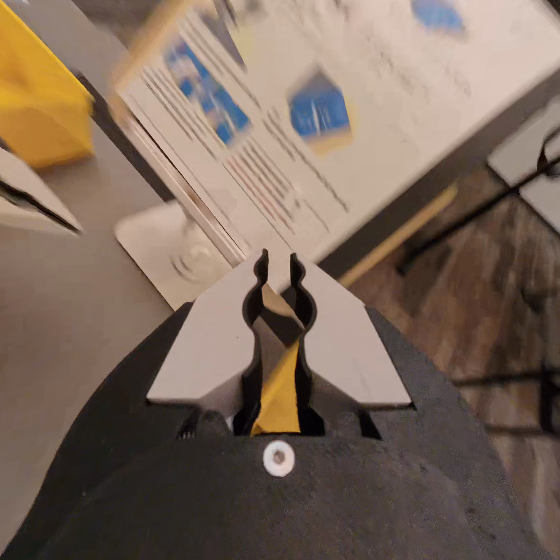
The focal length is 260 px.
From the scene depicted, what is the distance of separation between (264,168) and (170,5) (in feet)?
0.671

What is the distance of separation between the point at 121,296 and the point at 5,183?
0.199 m

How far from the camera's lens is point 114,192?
16.88 inches

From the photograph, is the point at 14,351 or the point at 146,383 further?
the point at 14,351

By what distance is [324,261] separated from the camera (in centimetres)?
25.5

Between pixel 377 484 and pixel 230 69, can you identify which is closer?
pixel 377 484

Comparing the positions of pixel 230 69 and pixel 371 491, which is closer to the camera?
pixel 371 491

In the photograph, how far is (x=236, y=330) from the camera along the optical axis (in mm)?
83

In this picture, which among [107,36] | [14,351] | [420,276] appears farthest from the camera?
[420,276]

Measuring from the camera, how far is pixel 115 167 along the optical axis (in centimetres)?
45.0

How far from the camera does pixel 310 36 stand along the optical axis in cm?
24.8

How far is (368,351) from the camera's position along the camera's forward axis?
0.077 meters

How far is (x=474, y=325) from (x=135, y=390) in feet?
7.494

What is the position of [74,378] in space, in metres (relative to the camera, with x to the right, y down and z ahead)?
(-0.242, 0.116, 0.303)

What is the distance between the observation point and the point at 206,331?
0.083 m

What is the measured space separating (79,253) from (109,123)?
0.285 metres

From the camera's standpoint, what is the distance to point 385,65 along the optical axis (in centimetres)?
23.9

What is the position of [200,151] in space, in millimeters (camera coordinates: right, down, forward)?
(-84, -135, 273)

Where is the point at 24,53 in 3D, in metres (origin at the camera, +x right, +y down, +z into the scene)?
(-0.402, -0.356, 0.405)

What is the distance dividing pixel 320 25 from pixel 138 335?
0.404 metres

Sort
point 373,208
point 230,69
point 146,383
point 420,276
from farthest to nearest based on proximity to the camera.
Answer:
point 420,276
point 230,69
point 373,208
point 146,383

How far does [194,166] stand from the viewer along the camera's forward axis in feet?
0.897

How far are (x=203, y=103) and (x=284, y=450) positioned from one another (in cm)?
32.1
